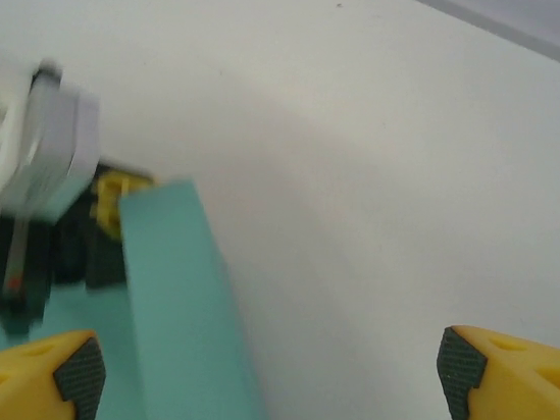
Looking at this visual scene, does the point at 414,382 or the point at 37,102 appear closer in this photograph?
the point at 37,102

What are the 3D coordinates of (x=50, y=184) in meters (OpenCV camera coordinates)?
(-0.086, -0.010, 0.146)

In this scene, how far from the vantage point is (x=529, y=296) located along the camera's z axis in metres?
0.27

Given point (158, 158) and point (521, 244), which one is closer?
point (521, 244)

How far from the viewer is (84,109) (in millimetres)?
158

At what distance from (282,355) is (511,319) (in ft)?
0.50

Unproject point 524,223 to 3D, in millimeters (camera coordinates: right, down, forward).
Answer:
(180, 10, 296)

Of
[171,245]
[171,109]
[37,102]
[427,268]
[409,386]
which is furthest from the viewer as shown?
[171,109]

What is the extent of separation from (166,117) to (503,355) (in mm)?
348

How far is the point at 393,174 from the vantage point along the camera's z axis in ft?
1.06

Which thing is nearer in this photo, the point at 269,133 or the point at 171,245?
the point at 171,245

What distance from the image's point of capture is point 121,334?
27.3cm

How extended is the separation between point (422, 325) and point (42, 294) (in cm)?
22.5

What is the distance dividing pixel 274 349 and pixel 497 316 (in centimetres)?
14.9

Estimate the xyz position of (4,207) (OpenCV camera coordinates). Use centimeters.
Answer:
(-10.7, -0.1, 15.1)

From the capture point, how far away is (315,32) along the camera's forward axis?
0.41 meters

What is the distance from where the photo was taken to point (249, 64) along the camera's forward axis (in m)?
0.39

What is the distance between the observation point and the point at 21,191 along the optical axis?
145mm

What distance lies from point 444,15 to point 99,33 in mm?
374

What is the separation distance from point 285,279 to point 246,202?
7.2 cm

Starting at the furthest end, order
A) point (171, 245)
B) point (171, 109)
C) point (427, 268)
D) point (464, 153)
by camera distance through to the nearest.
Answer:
1. point (171, 109)
2. point (464, 153)
3. point (427, 268)
4. point (171, 245)

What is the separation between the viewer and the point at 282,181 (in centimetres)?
32.7

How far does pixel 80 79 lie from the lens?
1.322ft
